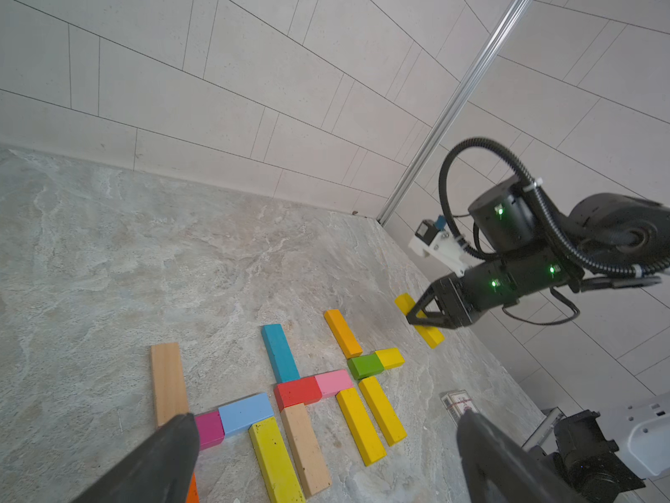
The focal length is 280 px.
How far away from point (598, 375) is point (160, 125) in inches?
41.66

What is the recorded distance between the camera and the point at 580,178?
26.70 inches

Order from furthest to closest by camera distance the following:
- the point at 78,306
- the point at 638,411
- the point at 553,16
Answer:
1. the point at 553,16
2. the point at 638,411
3. the point at 78,306

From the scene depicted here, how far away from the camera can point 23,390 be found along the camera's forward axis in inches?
9.34

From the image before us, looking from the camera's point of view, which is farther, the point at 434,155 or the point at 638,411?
the point at 434,155

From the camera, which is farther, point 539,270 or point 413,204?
point 413,204

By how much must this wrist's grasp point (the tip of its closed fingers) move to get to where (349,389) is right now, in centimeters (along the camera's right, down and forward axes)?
(2.3, 13.7, 31.6)

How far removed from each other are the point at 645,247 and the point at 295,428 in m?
0.400

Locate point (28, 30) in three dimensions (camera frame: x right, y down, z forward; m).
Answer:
(-0.432, -0.292, 0.399)

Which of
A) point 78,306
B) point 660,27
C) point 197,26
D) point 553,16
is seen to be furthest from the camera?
point 553,16

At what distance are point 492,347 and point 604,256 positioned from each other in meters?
0.588

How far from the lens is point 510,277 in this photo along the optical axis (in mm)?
352

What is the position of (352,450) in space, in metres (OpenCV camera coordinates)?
(0.023, 0.243, 0.356)

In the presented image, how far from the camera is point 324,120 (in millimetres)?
724

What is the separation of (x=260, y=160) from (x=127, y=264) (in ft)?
1.331

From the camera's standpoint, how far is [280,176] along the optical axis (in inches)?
29.80

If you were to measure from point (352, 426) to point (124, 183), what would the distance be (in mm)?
536

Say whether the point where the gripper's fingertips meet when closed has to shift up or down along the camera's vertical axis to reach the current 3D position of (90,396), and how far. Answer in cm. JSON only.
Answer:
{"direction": "down", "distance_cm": 7.5}

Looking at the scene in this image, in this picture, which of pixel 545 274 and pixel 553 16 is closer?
pixel 545 274

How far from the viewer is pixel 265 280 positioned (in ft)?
1.647

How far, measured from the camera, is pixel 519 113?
0.780 m

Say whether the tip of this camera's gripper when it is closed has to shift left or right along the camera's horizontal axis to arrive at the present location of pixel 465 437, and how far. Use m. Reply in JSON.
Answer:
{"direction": "right", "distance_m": 0.042}

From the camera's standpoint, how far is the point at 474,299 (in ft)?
1.244

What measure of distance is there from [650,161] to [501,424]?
58.5 centimetres

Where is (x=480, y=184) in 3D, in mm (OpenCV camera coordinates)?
(425, -181, 844)

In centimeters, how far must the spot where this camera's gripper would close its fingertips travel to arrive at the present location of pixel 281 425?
28.8

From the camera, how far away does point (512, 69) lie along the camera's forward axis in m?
0.799
